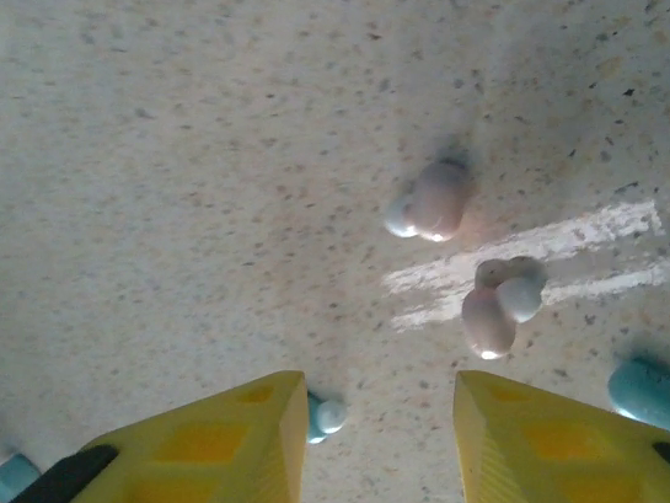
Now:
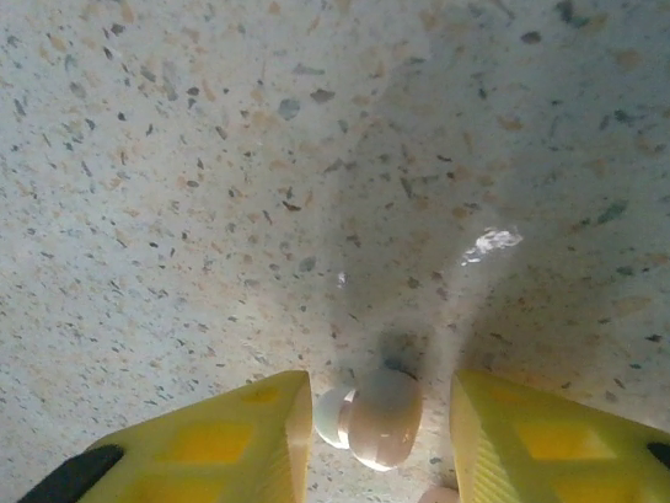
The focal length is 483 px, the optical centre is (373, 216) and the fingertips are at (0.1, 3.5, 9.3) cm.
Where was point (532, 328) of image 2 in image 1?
[544, 105]
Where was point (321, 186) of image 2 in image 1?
[396, 14]
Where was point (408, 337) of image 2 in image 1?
[455, 136]
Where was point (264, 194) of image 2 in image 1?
[356, 31]
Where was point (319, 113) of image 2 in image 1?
out of view
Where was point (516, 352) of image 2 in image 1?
[535, 131]
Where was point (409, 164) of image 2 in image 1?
out of view
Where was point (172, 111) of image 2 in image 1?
out of view
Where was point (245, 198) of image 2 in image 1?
[342, 37]
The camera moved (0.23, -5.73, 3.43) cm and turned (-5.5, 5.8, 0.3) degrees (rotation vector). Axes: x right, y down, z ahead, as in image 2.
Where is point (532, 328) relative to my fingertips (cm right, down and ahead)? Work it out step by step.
Match in image 1: (544, 105)
Lens distortion: small
With the camera's turn undone = (544, 105) rotated by (5.5, -5.8, -0.3) degrees = (494, 58)
Disparity in y = 58 - 328 = -270 px
Pixels from centre = 58 - 216 = -158 px
Depth = (focal length * move down - pixels from centre * move ahead) / disparity = (483 * (-5.73) - (-158) * 3.43) / (-270) = (-2767.59 - (-541.94)) / (-270) = -2225.65 / (-270) = 8.2 cm
Right of the camera = (x - centre x) * depth / focal length = (532 - 373) * 8.2 / 483 = 2.7 cm
Down from the camera = (y - centre y) * depth / focal length = (328 - 216) * 8.2 / 483 = 1.9 cm
Offset = (right, down, depth) - fingertips = (2.7, 1.9, 8.2) - (0.1, 3.5, 9.3) = (2.6, -1.6, -1.1) cm
Between the fingers? maybe
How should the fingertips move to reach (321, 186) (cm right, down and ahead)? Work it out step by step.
Match in image 1: (396, 14)
Lens distortion: small
With the camera's turn undone = (396, 14) rotated by (5.5, -5.8, -0.3) degrees = (346, -43)
Disparity in y = -43 - 186 = -229 px
Pixels from centre = -43 - 216 = -259 px
Depth = (focal length * move down - pixels from centre * move ahead) / disparity = (483 * (-5.73) - (-259) * 3.43) / (-229) = (-2767.59 - (-888.37)) / (-229) = -1879.22 / (-229) = 8.2 cm
Right of the camera = (x - centre x) * depth / focal length = (321 - 373) * 8.2 / 483 = -0.9 cm
Down from the camera = (y - centre y) * depth / focal length = (186 - 216) * 8.2 / 483 = -0.5 cm
Offset = (right, down, depth) - fingertips = (-0.9, -0.5, 8.2) - (0.1, 3.5, 9.3) = (-1.0, -4.0, -1.1) cm
Between the fingers? no
